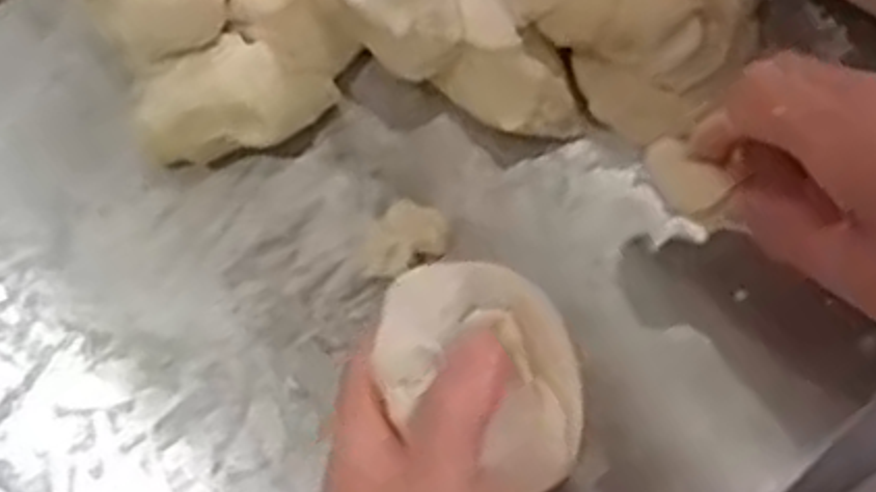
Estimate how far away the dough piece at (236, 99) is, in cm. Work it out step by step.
Edges: (152, 156), (329, 74)
Physical size ≈ 7.1 cm
Size in the image = √((329 - 152)² + (156 - 74)²) = 195 px
Focal length ≈ 1290 px
Distance from the camera = focal length × physical size / size in the image = 1290 × 7.1 / 195 = 47.0 cm
